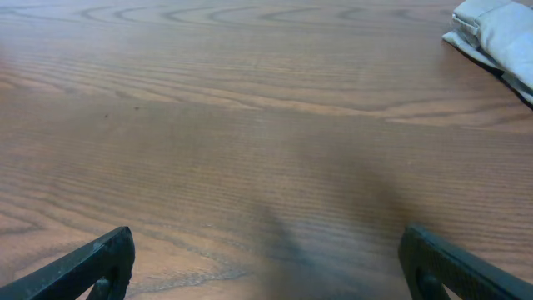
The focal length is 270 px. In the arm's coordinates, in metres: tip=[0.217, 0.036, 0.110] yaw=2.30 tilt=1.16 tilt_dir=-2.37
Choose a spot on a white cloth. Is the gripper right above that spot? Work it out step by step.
White cloth: at (491, 36)
Where the gripper would land: below the image
Offset right in the image: about 0.261 m
Offset up in the image: about 0.277 m
Image right, in the arm's axes = (cos(yaw), sin(yaw)) = (cos(2.30), sin(2.30)) = (-0.666, 0.746)
Image up, in the arm's axes = (-sin(yaw), cos(yaw)) = (-0.746, -0.666)
Move = offset right * image right + offset up * image up = 0.261 * (-0.666, 0.746) + 0.277 * (-0.746, -0.666) = (-0.380, 0.010) m
Goal = tip + move = (0.217, 0.036) + (-0.380, 0.010) = (-0.163, 0.046) m
Length of the move = sqrt((-0.380)^2 + 0.010^2) = 0.380 m
Lined up (within 0.02 m)? 0.380 >= 0.02, so no
